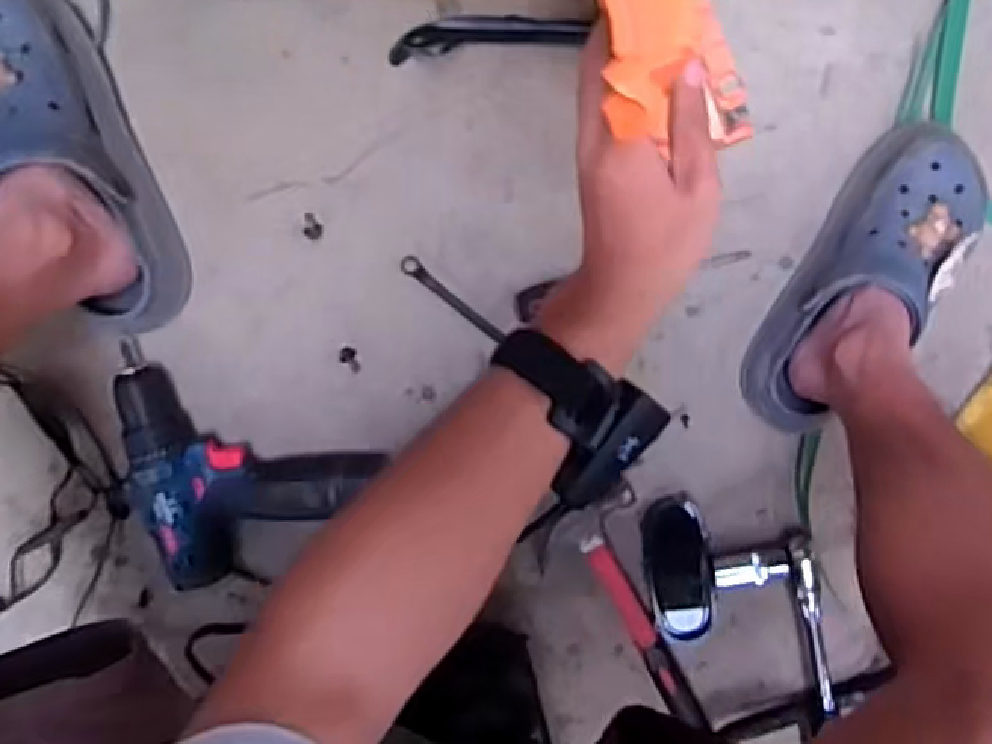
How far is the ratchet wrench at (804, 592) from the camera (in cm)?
79.5
